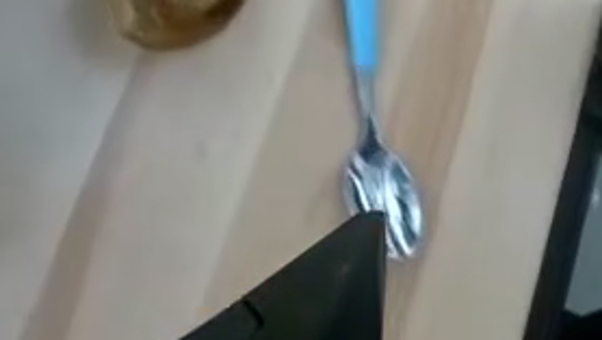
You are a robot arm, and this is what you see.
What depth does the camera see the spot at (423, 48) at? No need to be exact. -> 11 inches.
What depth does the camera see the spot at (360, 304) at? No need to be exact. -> 3 inches.
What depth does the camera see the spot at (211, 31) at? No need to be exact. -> 8 inches.
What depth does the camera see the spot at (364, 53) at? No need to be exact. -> 10 inches.
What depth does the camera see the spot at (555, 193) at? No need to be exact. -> 12 inches.
